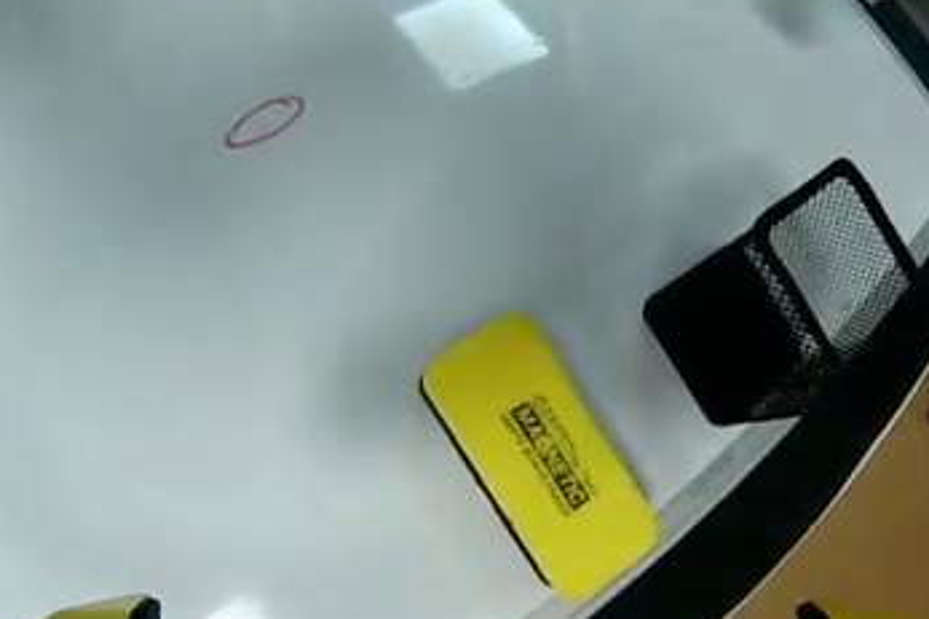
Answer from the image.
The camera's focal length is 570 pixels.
> Find the depth of the yellow eraser seen at x=499, y=392. I need it in cm. Round it. Number only.
21
> I need the width of the yellow eraser seen at x=499, y=392. I need it in cm. Round it. Number only.
5
> Actual length of the yellow eraser seen at x=499, y=392, please. I need it in cm. Round it. Number only.
11
